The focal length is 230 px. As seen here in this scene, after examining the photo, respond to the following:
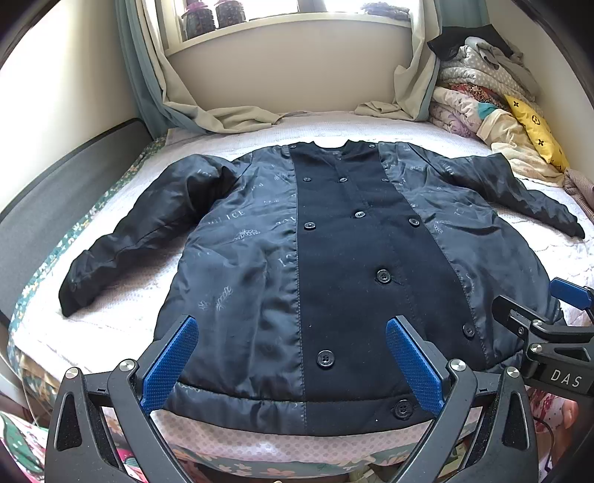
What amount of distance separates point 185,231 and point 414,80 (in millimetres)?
1092

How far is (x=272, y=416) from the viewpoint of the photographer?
0.452 ft

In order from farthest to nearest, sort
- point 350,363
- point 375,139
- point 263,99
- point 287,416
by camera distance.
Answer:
point 263,99, point 375,139, point 350,363, point 287,416

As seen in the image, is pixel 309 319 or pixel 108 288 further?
pixel 108 288

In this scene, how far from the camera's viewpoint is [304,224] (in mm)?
286

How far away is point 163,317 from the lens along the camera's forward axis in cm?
18.2

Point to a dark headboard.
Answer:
(56,193)

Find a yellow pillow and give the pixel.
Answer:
(534, 130)

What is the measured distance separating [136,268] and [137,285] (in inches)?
1.69

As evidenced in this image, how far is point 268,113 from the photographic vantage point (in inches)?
33.51

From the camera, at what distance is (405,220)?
27.8 cm

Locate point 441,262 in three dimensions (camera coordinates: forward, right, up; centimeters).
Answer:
(21.0, 16.5, -1.1)

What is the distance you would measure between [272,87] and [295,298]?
103.1cm

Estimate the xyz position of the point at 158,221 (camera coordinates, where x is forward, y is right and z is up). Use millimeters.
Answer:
(285, -187, 44)

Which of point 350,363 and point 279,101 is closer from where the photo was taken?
point 350,363

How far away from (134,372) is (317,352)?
140 mm

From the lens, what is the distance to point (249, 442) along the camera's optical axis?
0.132 m

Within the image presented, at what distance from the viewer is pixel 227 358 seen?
0.543 feet

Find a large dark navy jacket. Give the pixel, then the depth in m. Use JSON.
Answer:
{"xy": [333, 260], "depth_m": 0.234}

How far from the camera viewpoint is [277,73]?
2.621ft
